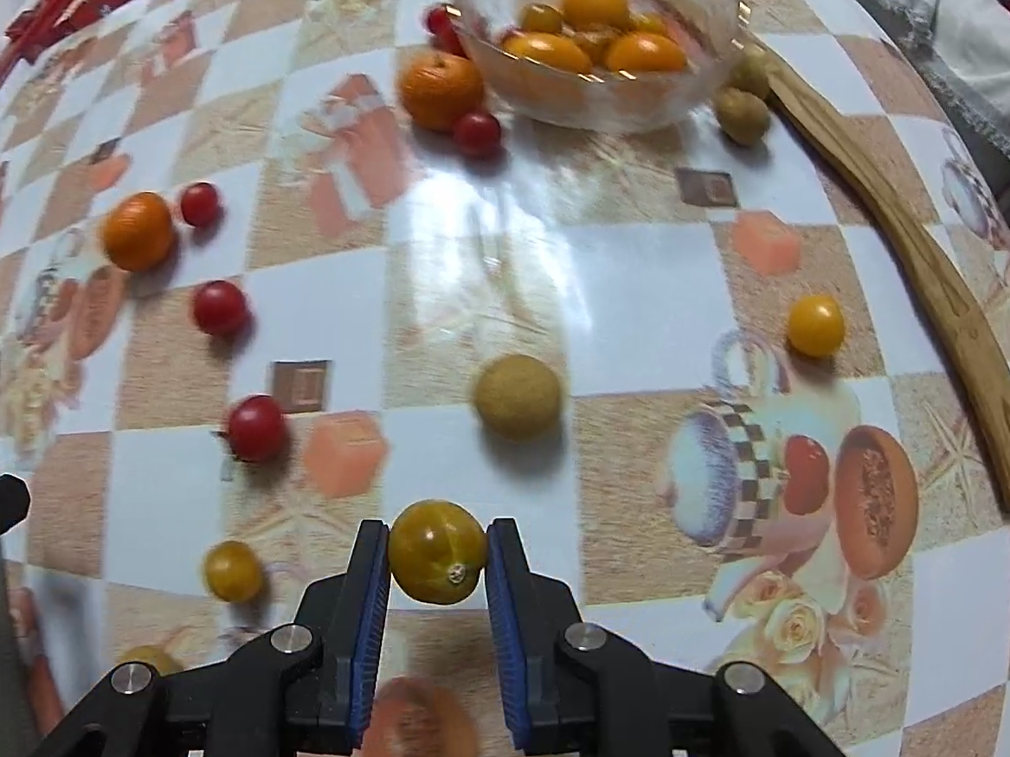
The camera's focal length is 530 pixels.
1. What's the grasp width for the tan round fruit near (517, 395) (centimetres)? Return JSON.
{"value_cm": 2.8}
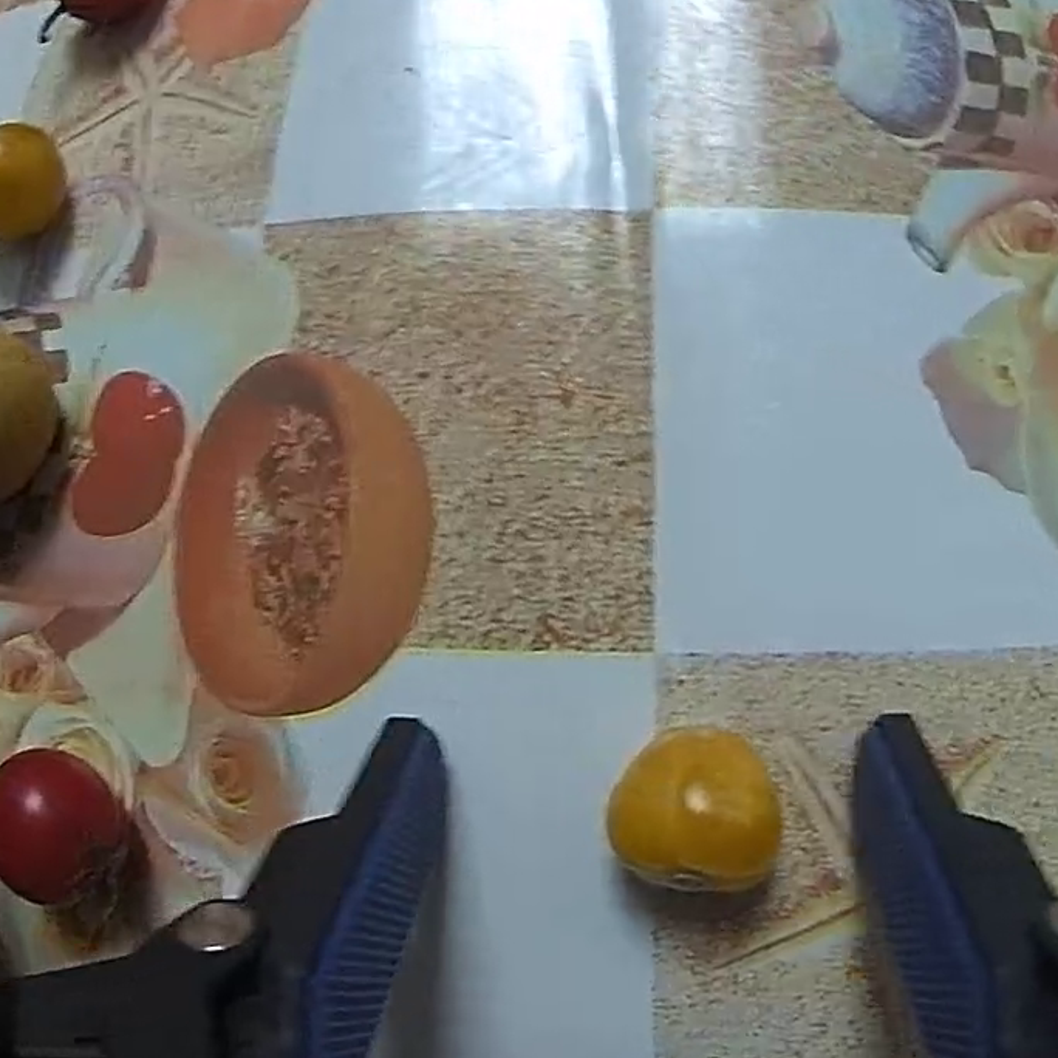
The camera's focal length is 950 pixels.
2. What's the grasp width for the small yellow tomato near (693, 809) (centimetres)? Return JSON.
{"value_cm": 2.1}
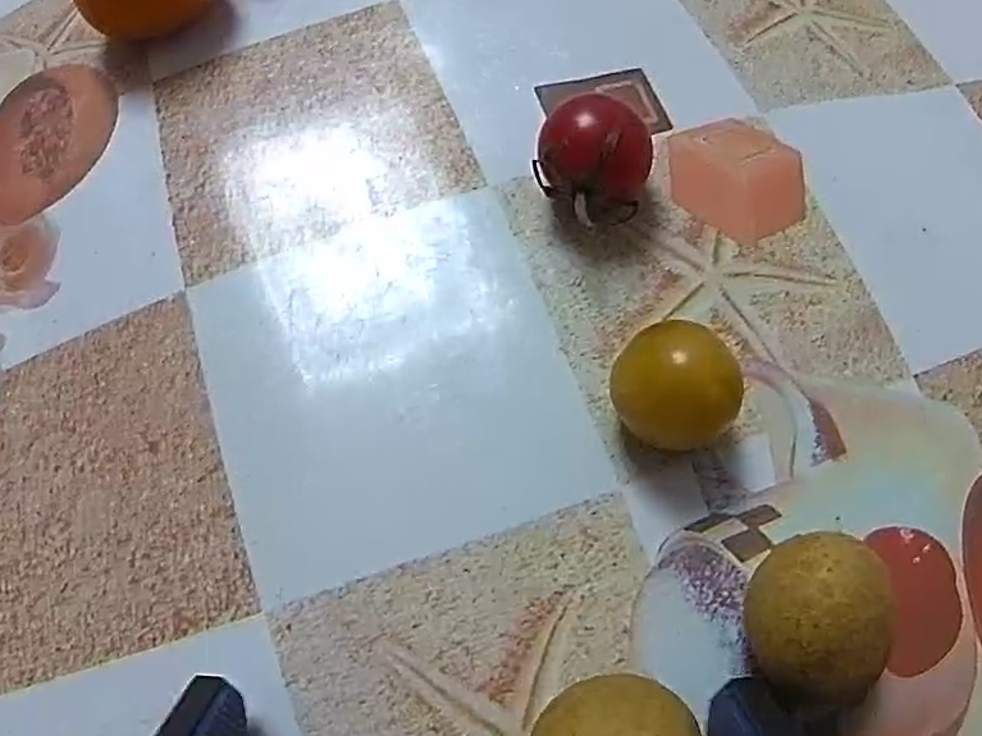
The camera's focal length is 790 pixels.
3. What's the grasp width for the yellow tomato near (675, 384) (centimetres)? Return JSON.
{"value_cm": 2.1}
